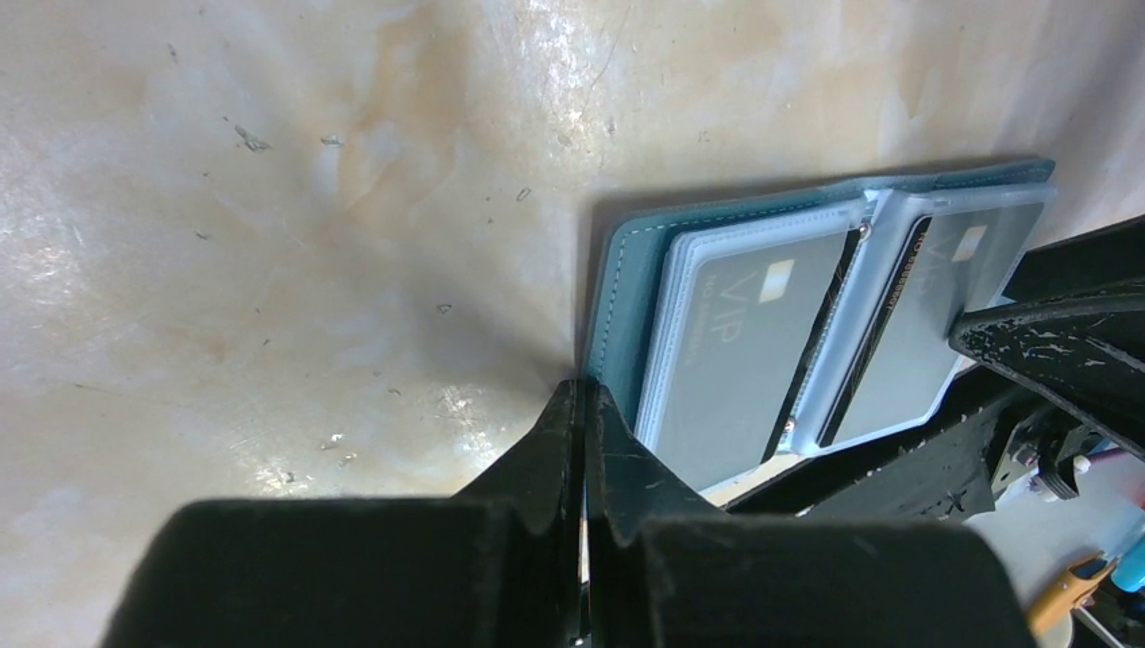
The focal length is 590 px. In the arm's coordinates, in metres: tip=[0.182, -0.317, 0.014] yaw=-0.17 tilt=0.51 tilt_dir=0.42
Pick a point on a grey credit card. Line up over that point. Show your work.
Grey credit card: at (756, 289)
Where the gripper would land: (577, 392)
Error right in the picture ≈ 0.042 m
Error up in the picture ≈ 0.027 m
Picture right, in the arm's axes = (cos(yaw), sin(yaw)) = (cos(-0.17), sin(-0.17)) = (0.986, -0.169)
Picture up, in the arm's axes = (-sin(yaw), cos(yaw)) = (0.169, 0.986)
Move = error right × picture right + error up × picture up = 0.042 × (0.986, -0.169) + 0.027 × (0.169, 0.986) = (0.046, 0.020) m
New position = tip + move = (0.182, -0.317) + (0.046, 0.020) = (0.228, -0.297) m
Distance to move = √(0.046² + 0.020²) = 0.050 m
Lined up already (within 0.02 m)? 0.050 ≥ 0.02, so no
